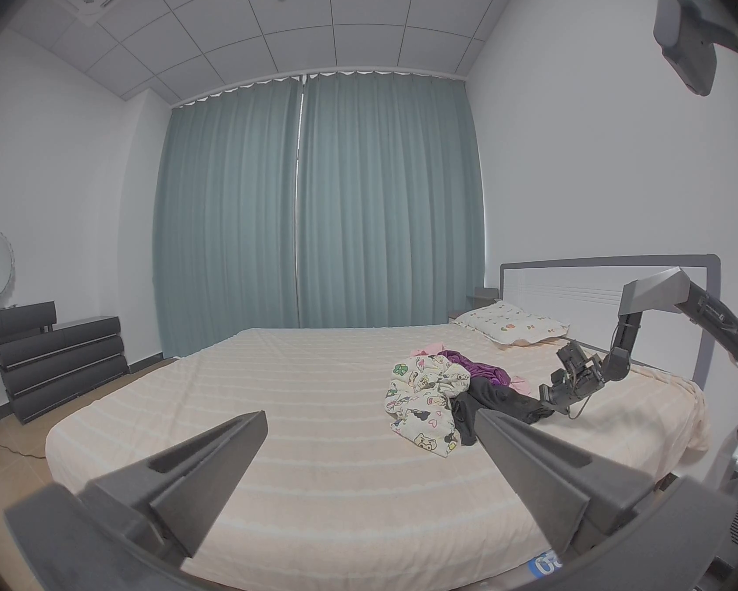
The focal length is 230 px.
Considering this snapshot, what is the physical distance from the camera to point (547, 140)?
1015 mm

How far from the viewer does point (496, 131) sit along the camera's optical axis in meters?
1.527

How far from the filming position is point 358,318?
1.975 meters

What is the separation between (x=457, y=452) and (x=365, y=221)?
5.932ft

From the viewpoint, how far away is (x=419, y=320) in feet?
6.568

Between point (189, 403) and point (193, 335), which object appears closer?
point (189, 403)

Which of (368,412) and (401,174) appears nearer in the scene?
(368,412)

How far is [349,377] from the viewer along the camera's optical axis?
79.5 centimetres

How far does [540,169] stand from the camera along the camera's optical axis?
1.138 m

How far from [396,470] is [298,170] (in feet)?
7.155

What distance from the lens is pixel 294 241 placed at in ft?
6.240

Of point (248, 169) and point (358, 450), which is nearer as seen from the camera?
point (358, 450)

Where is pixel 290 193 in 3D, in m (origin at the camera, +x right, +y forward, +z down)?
(-0.687, 1.862, -0.899)

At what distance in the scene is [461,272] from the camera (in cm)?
199.8

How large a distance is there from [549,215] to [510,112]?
93.4cm

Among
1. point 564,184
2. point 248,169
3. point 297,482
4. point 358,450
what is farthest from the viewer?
point 248,169

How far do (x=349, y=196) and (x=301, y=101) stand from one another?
1.166 meters

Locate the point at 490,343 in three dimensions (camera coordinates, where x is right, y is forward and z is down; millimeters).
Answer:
(652, 1116, 251)

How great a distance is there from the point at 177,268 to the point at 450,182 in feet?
9.096

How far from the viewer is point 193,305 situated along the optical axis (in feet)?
6.288

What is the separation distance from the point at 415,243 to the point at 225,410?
71.02 inches

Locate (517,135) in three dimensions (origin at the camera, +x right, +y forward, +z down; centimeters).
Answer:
(108.4, 127.9, -118.2)

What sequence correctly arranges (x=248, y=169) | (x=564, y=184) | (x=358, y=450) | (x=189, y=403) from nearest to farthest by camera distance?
(x=358, y=450)
(x=189, y=403)
(x=564, y=184)
(x=248, y=169)
